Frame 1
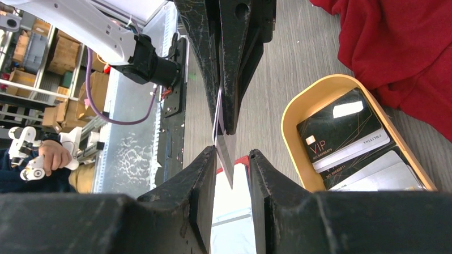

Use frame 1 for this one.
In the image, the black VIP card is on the right.
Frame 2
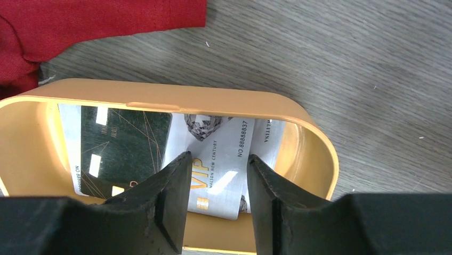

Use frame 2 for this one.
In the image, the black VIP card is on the left.
